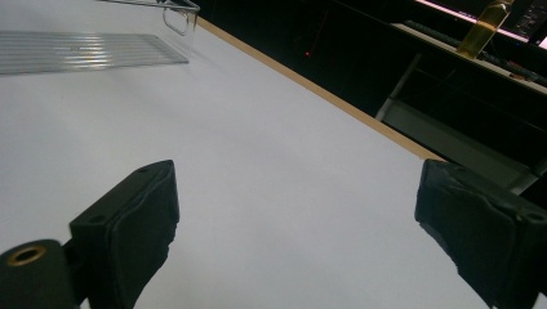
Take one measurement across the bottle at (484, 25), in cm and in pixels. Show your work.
True size ≈ 7.1 cm
Edges: (477, 20), (494, 33)
Apparent size = √((494 − 477)² + (33 − 20)²) = 21 px
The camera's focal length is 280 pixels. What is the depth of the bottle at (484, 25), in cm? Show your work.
Distance from the camera = focal length × true size / apparent size = 280 × 7.1 / 21 = 94.7 cm
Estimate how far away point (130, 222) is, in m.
0.066
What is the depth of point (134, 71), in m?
0.324
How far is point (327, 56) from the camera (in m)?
1.813
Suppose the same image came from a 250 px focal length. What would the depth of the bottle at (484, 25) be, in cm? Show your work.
Distance from the camera = focal length × true size / apparent size = 250 × 7.1 / 21 = 84.5 cm
